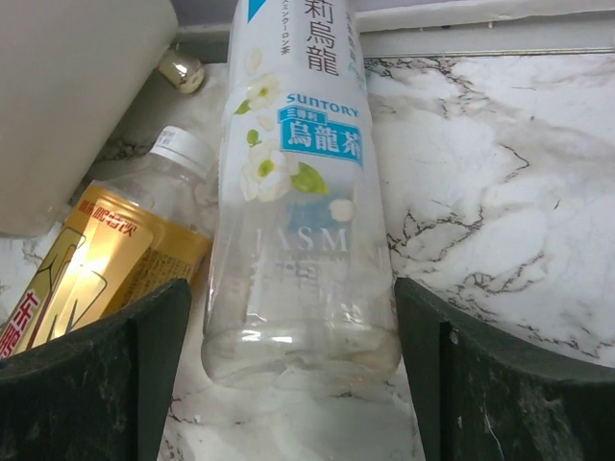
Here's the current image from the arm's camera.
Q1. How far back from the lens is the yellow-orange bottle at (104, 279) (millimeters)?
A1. It's roughly 185 mm from the lens.

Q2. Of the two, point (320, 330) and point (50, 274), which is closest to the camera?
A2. Pretty sure it's point (320, 330).

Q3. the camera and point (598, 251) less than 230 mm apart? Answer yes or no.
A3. Yes

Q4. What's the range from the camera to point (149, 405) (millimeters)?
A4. It's 109 mm away.

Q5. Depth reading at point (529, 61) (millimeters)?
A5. Estimated at 169 mm.

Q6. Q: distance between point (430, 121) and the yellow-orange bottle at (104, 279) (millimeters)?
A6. Straight line: 161 mm.

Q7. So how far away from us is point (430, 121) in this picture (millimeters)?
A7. Maybe 185 mm.

